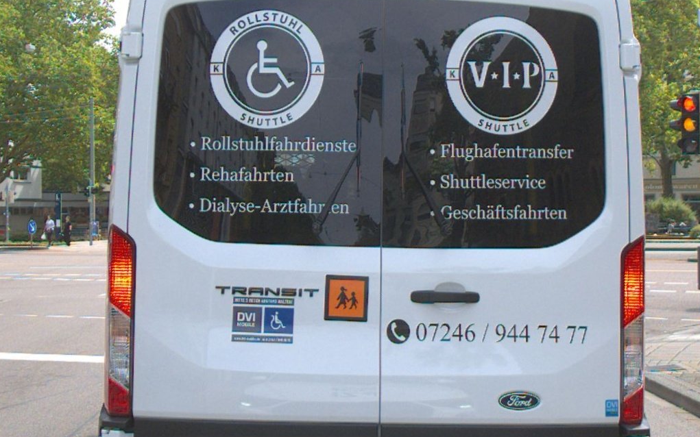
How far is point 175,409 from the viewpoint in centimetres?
373

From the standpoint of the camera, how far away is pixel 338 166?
3802 mm

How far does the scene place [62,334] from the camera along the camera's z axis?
15.2m

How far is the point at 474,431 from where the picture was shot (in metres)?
3.71

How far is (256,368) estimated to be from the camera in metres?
3.68

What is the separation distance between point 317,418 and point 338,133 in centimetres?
94

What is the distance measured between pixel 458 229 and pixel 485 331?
1.13ft

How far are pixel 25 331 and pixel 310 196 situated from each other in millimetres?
13052

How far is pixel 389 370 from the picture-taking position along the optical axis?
369 centimetres

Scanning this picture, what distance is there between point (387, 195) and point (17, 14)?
74.8m

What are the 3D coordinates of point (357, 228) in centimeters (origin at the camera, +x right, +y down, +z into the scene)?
(3, 3, 384)

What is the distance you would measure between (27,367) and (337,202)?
28.9 feet

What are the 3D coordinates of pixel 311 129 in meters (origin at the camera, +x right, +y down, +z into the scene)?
(-0.13, -0.29, 3.75)

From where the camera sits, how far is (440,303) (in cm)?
378

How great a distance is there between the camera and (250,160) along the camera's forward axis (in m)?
3.86

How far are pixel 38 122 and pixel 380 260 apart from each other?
246 feet

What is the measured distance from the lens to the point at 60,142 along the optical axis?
74.9 metres

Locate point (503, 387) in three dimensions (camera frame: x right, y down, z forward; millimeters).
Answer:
(513, 538, 3711)
